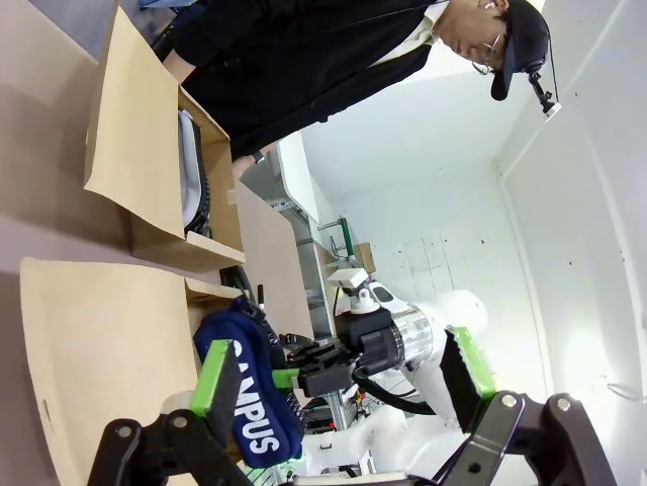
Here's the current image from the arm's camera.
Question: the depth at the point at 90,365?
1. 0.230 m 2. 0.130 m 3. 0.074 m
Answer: 1

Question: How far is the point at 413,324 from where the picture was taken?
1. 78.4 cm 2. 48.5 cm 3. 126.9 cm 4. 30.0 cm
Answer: 2

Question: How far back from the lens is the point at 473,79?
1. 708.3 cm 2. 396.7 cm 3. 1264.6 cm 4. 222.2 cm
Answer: 4

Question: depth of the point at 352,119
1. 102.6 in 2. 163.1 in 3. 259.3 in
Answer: 1

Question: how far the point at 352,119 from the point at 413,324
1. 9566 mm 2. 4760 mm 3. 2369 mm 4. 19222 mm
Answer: 3

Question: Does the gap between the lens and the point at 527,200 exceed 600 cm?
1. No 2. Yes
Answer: 1

